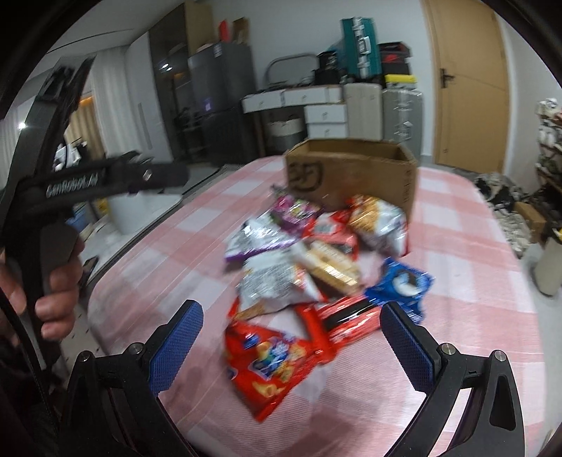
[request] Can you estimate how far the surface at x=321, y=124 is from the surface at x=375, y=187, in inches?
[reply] 79.4 in
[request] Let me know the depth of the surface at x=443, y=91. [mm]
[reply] 1490 mm
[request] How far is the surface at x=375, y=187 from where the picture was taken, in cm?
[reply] 30.7 cm
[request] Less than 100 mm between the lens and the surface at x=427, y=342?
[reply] yep
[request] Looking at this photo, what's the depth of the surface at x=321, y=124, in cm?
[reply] 196.4 cm
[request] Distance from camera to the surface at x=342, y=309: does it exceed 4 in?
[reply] yep
